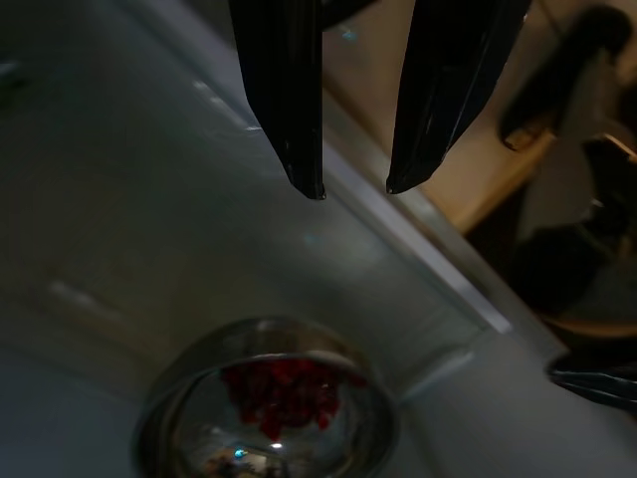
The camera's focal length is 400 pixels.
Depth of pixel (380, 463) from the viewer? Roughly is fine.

In this image, the depth of pixel (380, 463) is roughly 29 centimetres.

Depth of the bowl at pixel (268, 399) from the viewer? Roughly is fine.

In this image, the depth of the bowl at pixel (268, 399) is roughly 30 centimetres.

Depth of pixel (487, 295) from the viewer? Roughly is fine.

In this image, the depth of pixel (487, 295) is roughly 32 centimetres.

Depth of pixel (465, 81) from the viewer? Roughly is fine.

In this image, the depth of pixel (465, 81) is roughly 7 centimetres.

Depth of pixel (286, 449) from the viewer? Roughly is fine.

In this image, the depth of pixel (286, 449) is roughly 31 centimetres.

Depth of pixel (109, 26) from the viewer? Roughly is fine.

In this image, the depth of pixel (109, 26) is roughly 19 centimetres.

